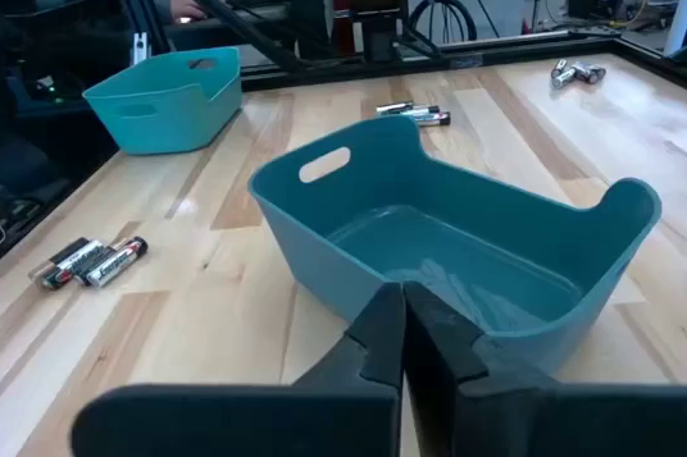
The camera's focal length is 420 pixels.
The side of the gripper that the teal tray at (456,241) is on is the right.
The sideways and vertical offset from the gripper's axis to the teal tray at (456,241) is 6.3 cm to the right and 6.1 cm down.
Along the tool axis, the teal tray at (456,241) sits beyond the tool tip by 19.3 cm.
